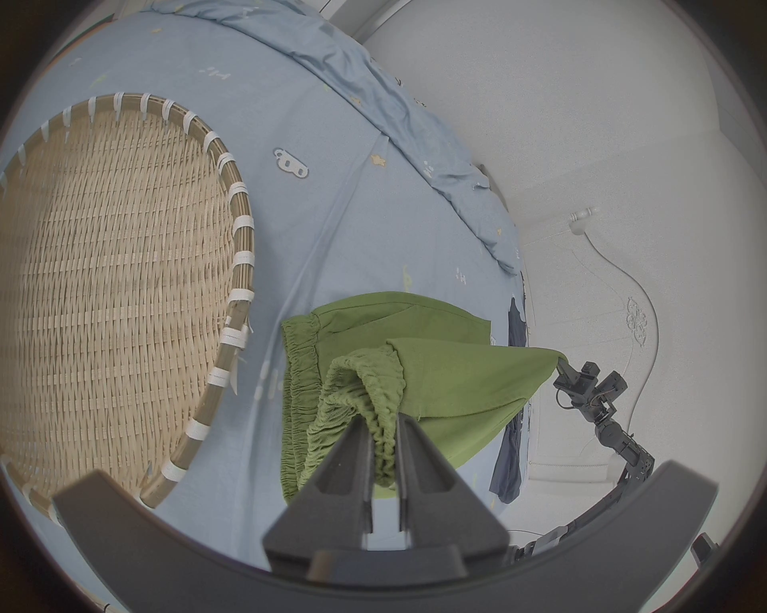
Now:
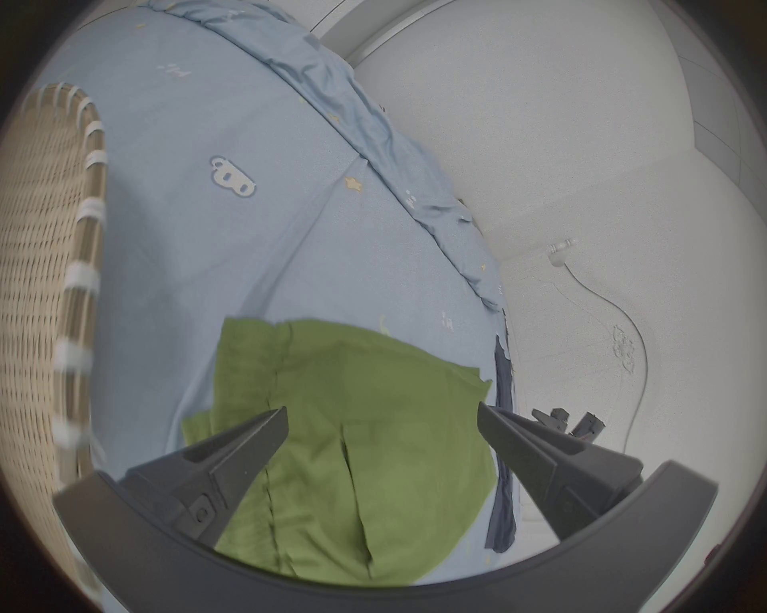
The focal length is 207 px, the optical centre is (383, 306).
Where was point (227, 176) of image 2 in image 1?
[287, 163]
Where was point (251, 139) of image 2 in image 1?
[297, 130]
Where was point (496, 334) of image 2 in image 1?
[512, 296]
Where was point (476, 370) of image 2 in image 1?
[487, 322]
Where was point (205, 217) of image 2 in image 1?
[279, 193]
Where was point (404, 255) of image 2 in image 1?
[423, 219]
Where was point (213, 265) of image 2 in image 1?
[291, 226]
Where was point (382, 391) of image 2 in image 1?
[406, 316]
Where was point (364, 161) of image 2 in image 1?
[386, 137]
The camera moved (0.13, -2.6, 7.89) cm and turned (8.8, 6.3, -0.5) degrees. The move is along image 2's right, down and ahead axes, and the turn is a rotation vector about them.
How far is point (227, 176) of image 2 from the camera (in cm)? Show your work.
Same point in image 1: (287, 163)
Lens distortion: too large to triangulate
Depth ≈ 13.9 cm
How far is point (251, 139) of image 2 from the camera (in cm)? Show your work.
Same point in image 1: (297, 130)
Lens distortion: too large to triangulate
Depth ≈ 16.6 cm
